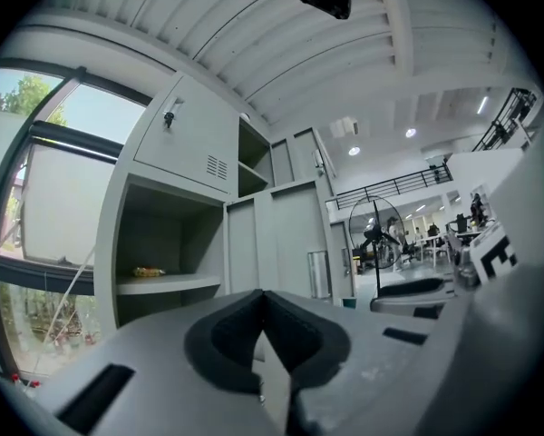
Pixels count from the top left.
Prompt: From where this photo was taken, how far away is the door near [291, 254]? Measure in m. Reply in plain English.
Response: 0.272 meters or so.

Prompt: What's the 3D distance the door near [291, 254] to the surface at [238, 105]? Measure in m. Reply in plain English.
Response: Around 1.592 meters, point to point.

Prompt: Please report the distance between the lens and the surface at [190, 114]. Measure in m. Reply in plain English.
Response: Close to 0.315 meters.

